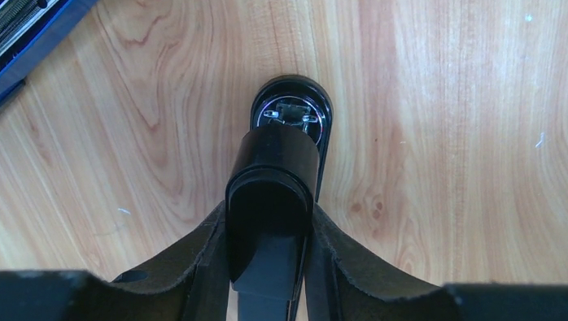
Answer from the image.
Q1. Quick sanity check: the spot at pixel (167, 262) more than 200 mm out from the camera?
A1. No

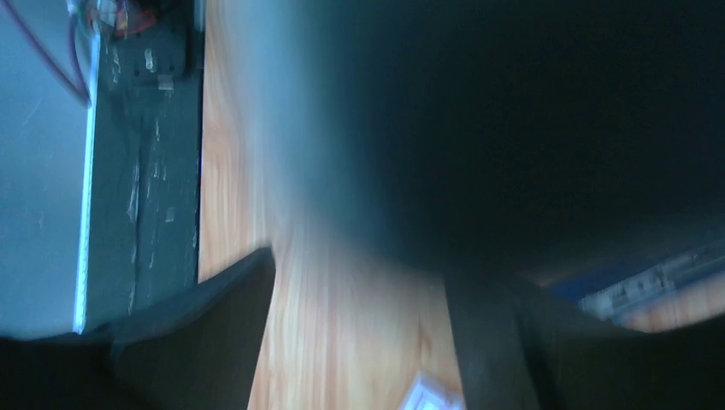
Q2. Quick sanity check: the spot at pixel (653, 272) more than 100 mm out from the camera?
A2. Yes

